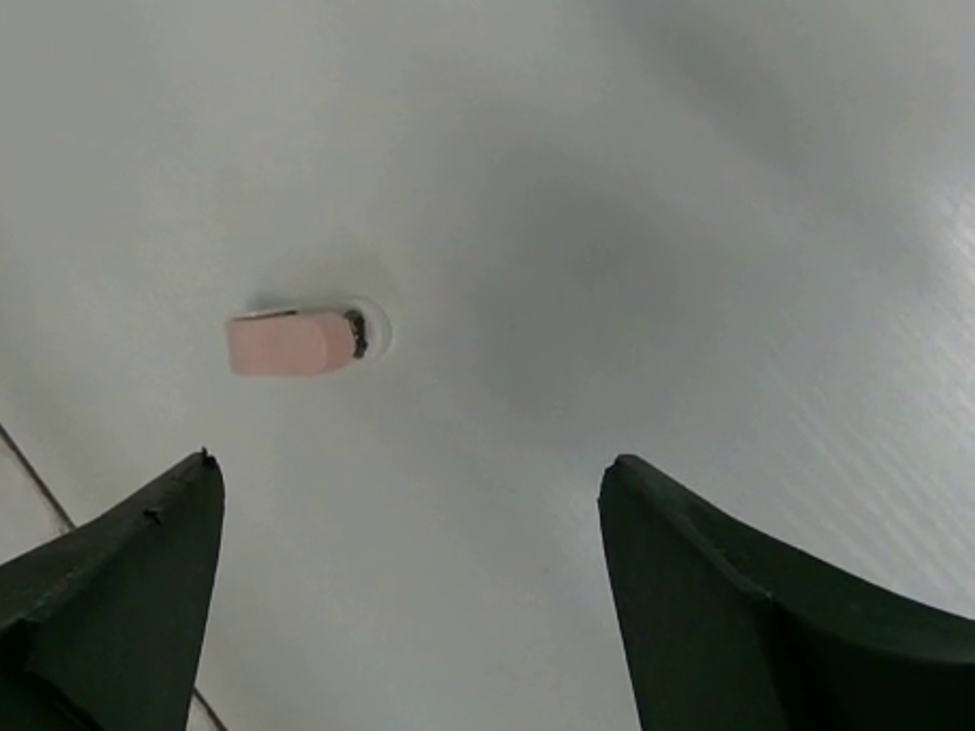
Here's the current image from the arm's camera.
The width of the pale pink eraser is 2 cm.
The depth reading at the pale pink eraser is 32 cm.
